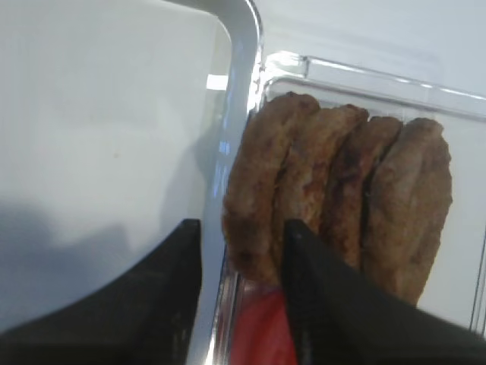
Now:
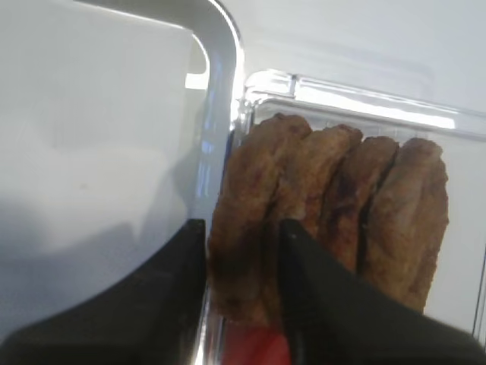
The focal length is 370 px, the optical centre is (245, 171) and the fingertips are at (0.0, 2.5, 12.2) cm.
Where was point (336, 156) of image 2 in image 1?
[343, 130]
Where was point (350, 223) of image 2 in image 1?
[354, 191]
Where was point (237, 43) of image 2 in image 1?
[257, 26]
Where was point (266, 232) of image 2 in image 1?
[276, 196]
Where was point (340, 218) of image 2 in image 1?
[345, 186]
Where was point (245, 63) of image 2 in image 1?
[264, 46]
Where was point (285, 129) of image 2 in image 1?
[296, 104]
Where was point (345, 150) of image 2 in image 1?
[352, 126]
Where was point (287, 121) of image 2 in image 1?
[298, 98]
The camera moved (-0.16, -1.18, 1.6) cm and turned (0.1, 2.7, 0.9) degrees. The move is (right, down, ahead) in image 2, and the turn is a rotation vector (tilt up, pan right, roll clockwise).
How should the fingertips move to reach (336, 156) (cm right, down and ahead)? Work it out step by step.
Match in image 1: (343, 130)
Lens distortion: small
Without the rotation = (343, 130) rotated by (-0.1, -2.7, -0.9) degrees = (324, 130)
Disparity in y = 130 - 156 = -26 px
Pixels from centre = 130 - 171 = -41 px
Depth = (focal length * move down - pixels from centre * move ahead) / disparity = (370 * (-1.18) - (-41) * 1.6) / (-26) = (-436.6 - (-65.6)) / (-26) = -371 / (-26) = 14.3 cm
Right of the camera = (x - centre x) * depth / focal length = (336 - 245) * 14.3 / 370 = 3.5 cm
Down from the camera = (y - centre y) * depth / focal length = (156 - 171) * 14.3 / 370 = -0.6 cm
From the fingertips = (right, down, depth) - fingertips = (3.5, -0.6, 14.3) - (0.0, 2.5, 12.2) = (3.5, -3.1, 2.1) cm
Between the fingers? no
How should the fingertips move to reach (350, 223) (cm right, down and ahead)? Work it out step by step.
Match in image 1: (354, 191)
Lens distortion: small
Without the rotation = (354, 191) rotated by (-0.1, -2.7, -0.9) degrees = (336, 190)
Disparity in y = 190 - 223 = -33 px
Pixels from centre = 190 - 171 = 19 px
Depth = (focal length * move down - pixels from centre * move ahead) / disparity = (370 * (-1.18) - 19 * 1.6) / (-33) = (-436.6 - 30.4) / (-33) = -467 / (-33) = 14.2 cm
Right of the camera = (x - centre x) * depth / focal length = (350 - 245) * 14.2 / 370 = 4.0 cm
Down from the camera = (y - centre y) * depth / focal length = (223 - 171) * 14.2 / 370 = 2.0 cm
From the fingertips = (right, down, depth) - fingertips = (4.0, 2.0, 14.2) - (0.0, 2.5, 12.2) = (4.0, -0.5, 2.0) cm
Between the fingers? no
